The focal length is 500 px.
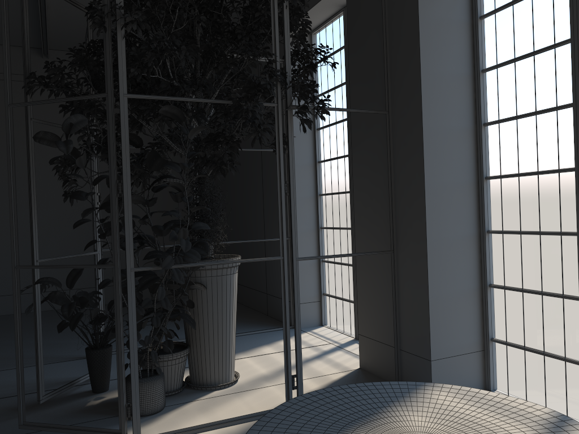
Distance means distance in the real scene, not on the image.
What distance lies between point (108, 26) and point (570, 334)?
3.62 metres

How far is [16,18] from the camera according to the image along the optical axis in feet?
23.0

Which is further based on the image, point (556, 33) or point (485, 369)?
point (485, 369)

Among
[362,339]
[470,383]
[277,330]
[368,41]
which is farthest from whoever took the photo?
[277,330]

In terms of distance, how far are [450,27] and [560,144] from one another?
4.07 feet

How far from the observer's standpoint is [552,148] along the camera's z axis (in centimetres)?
340

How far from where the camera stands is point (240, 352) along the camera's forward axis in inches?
209

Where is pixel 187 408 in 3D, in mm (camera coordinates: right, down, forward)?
(-779, 1460, 3825)

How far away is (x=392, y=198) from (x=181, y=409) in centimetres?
233

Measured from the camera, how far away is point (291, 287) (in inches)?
251

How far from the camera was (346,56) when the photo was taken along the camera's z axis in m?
5.66

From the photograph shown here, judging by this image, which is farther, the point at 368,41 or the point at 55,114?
the point at 55,114

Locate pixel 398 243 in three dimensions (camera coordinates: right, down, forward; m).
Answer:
(0.88, 0.22, 4.06)

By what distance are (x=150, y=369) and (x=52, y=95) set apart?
614 centimetres

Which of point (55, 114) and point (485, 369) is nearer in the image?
point (485, 369)

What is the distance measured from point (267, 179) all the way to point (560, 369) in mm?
4495

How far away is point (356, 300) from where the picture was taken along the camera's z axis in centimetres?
566

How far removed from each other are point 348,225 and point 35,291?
3.32 m

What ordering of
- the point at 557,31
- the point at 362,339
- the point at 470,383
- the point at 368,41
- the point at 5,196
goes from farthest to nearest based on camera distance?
the point at 5,196
the point at 362,339
the point at 368,41
the point at 470,383
the point at 557,31

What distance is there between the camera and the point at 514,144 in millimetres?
3686

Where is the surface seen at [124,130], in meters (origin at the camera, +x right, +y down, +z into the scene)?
(-1.05, -0.55, 3.20)

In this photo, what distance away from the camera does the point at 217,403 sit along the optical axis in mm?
3896

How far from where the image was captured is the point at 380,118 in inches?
166
